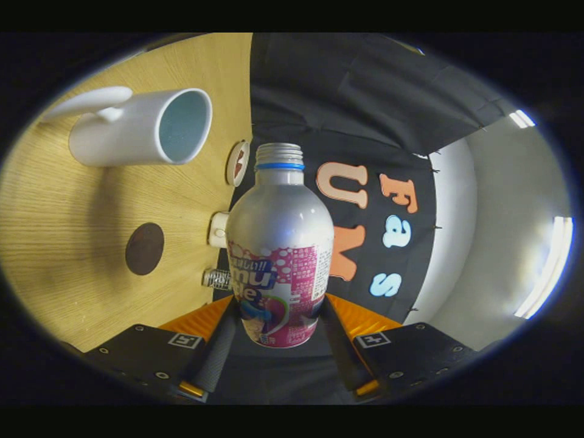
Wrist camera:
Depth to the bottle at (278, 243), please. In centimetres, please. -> Approximately 9.7 centimetres.
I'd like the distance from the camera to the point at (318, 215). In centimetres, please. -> The point at (318, 215) sits about 10.8 centimetres away.
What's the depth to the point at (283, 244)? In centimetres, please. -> Approximately 9.7 centimetres.
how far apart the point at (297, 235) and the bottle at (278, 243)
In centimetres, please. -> 1.1 centimetres
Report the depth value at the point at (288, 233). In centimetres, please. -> The camera is 9.7 centimetres from the point at (288, 233).
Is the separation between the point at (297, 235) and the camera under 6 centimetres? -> No.
